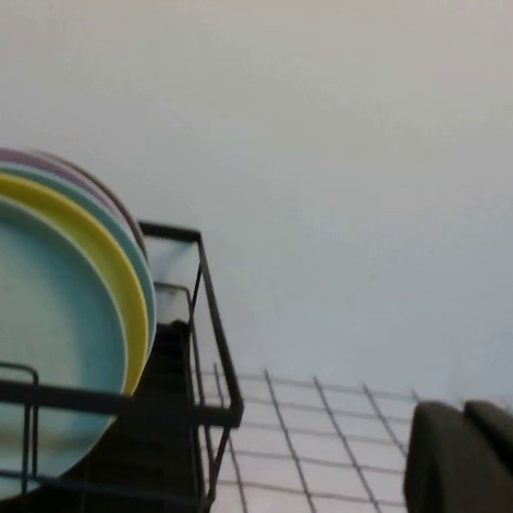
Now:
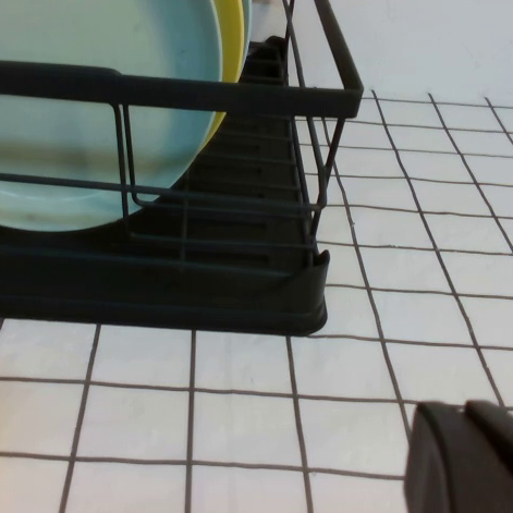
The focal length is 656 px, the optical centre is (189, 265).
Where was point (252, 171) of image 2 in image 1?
[152, 448]
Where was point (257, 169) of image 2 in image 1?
[157, 446]
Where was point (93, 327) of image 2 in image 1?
out of view
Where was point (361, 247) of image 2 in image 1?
out of view
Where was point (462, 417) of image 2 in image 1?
on the gripper
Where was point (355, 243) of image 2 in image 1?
out of view
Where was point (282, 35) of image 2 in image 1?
[185, 321]
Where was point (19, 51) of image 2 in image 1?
out of view
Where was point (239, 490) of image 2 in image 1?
out of view
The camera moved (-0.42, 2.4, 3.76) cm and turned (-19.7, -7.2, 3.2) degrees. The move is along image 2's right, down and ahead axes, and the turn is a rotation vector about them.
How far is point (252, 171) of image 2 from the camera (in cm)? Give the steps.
Match in image 1: (152, 448)
Lens distortion: small
Without the rotation = (152, 448) rotated by (19.7, 7.2, -3.2) degrees = (239, 217)
Parallax in y = 217 - 171 = 46 px
Pixels from centre = 217 - 265 = -48 px
Depth = (focal length * move down - pixels from centre * move ahead) / parallax = (656 * 2.4 - (-48) * 3.76) / 46 = (1574.4 - (-180.48)) / 46 = 1754.88 / 46 = 38.1 cm
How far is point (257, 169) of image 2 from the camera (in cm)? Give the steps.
Match in image 1: (157, 446)
Lens distortion: small
Without the rotation = (157, 446) rotated by (19.7, 7.2, -3.2) degrees = (244, 215)
Parallax in y = 215 - 169 = 46 px
Pixels from centre = 215 - 265 = -50 px
Depth = (focal length * move down - pixels from centre * move ahead) / parallax = (656 * 2.4 - (-50) * 3.76) / 46 = (1574.4 - (-188)) / 46 = 1762.4 / 46 = 38.3 cm
